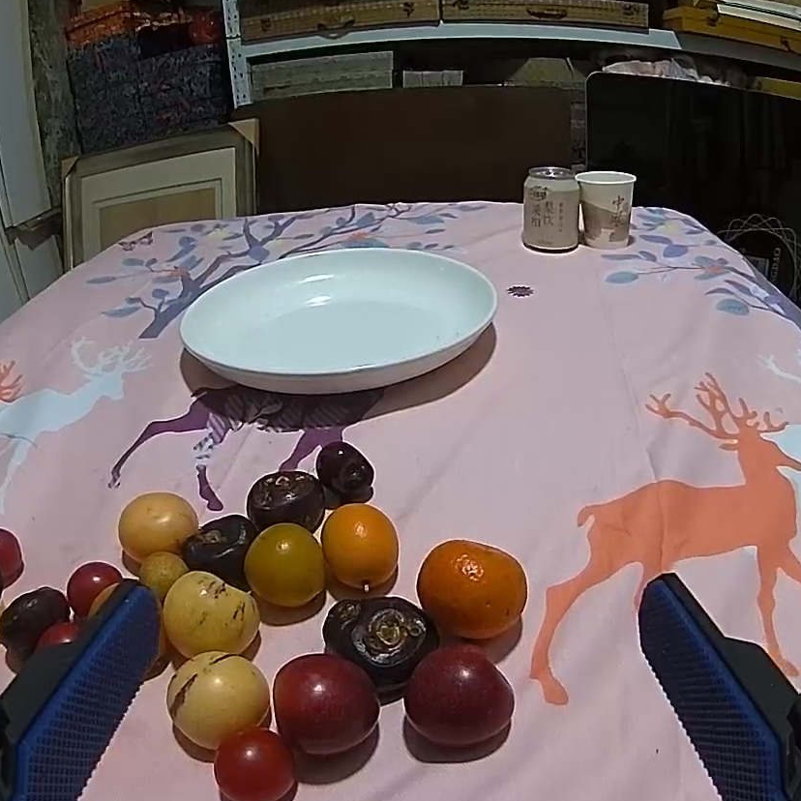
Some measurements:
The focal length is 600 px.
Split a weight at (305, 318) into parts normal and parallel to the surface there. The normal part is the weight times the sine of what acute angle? 87 degrees.
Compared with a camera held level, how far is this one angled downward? 32 degrees.
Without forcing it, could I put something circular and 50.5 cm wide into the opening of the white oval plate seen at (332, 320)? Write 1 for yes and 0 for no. 0
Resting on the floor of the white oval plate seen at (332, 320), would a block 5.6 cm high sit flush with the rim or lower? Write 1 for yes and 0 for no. 0
